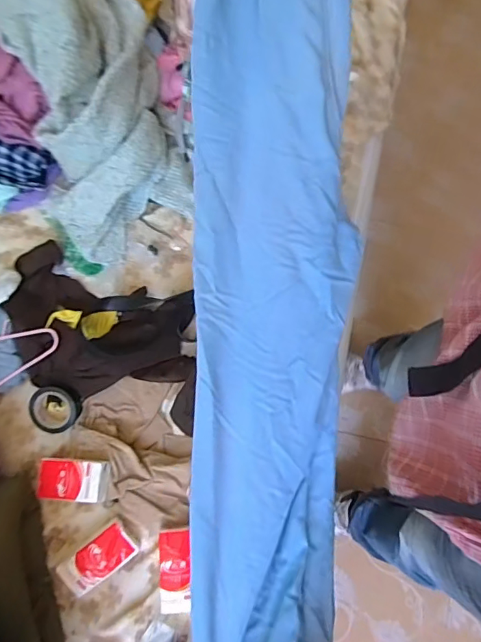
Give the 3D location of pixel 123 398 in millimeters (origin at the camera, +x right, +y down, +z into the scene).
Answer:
(-174, 116, 730)

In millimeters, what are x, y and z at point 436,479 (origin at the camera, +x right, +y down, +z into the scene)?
(202, 164, 507)

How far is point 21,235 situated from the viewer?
808 mm

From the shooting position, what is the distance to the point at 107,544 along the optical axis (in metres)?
0.648

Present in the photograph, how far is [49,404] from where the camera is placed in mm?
714

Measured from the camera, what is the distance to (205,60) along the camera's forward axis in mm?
494

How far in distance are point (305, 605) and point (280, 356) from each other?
0.822ft

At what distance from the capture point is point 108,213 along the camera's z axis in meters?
0.772

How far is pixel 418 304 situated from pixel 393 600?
2.389 ft

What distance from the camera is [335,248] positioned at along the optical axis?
51.2 centimetres

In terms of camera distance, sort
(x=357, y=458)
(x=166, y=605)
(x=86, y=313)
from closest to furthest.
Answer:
(x=166, y=605) < (x=86, y=313) < (x=357, y=458)

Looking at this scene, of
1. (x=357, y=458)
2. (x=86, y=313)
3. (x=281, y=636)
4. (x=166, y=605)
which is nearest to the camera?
(x=281, y=636)

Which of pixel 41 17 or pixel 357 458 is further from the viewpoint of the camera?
pixel 357 458

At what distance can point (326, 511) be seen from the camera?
526 millimetres

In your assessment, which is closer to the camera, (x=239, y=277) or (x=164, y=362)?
(x=239, y=277)

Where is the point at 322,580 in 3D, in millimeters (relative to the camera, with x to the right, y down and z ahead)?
(84, 268, 502)

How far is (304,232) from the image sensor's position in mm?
504

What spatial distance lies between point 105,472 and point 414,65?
1.524m

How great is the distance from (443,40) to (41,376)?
1.585 meters

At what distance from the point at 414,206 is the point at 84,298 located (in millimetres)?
1046

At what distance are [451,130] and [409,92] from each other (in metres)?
0.176

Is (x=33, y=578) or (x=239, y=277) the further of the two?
(x=33, y=578)

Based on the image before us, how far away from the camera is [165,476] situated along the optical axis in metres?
0.680
